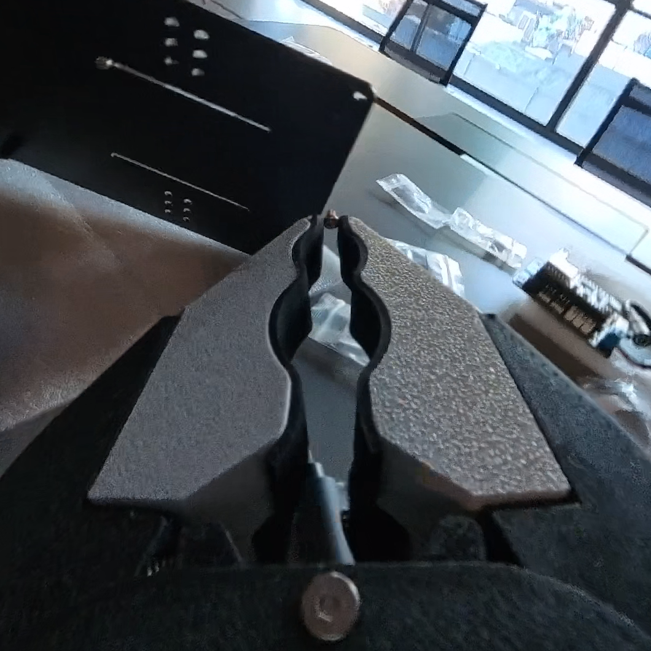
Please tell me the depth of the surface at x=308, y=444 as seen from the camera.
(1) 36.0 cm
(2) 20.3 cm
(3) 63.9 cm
(2)
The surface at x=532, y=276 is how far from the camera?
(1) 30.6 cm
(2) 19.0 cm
(1)
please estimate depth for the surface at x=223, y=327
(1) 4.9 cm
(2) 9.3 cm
(2)
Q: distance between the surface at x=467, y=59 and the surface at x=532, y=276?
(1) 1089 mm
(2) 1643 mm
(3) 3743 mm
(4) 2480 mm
(3)
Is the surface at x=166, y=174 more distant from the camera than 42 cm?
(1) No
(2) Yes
(1)
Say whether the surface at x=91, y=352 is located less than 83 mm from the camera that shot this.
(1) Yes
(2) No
(2)
